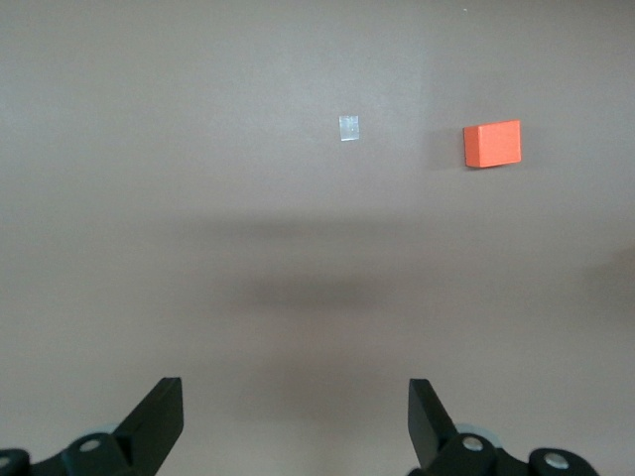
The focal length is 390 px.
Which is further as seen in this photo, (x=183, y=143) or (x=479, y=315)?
(x=479, y=315)

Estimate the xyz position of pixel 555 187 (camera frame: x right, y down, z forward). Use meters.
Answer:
(0.313, -0.073, 0.509)

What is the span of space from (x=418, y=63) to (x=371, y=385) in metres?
0.448

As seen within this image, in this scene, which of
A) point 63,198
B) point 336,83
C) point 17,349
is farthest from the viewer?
point 17,349

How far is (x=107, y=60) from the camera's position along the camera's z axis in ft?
1.554

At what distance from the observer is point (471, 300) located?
1.785ft

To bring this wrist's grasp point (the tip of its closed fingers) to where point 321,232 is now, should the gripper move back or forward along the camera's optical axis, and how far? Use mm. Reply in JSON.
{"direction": "forward", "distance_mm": 358}

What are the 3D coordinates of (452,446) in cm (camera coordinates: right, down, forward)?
(3.7, 5.7, 10.6)

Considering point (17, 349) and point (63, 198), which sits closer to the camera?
point (63, 198)

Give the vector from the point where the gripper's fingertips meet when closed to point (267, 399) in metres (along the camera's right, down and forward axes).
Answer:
(-0.070, 0.174, 0.414)

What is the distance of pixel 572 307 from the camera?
21.52 inches

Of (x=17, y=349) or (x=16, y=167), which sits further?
(x=17, y=349)

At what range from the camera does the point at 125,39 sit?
468 mm

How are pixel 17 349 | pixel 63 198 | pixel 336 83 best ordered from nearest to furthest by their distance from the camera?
pixel 336 83 → pixel 63 198 → pixel 17 349

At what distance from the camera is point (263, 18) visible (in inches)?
18.26

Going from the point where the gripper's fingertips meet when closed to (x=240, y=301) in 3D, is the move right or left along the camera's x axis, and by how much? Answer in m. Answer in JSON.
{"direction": "left", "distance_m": 0.103}

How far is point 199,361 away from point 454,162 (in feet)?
1.494

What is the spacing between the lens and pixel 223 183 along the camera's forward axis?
1.667ft

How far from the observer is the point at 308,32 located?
1.533 ft

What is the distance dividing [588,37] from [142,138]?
1.879 feet

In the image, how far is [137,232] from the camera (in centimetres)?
52.2

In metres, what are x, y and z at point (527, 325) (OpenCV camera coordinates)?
(0.299, 0.121, 0.552)

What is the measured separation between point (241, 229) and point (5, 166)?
319 mm

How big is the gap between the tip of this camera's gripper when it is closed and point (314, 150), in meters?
0.381

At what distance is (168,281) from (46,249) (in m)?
0.172

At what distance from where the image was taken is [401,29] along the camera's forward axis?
0.467 m

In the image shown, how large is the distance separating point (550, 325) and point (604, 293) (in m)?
0.087
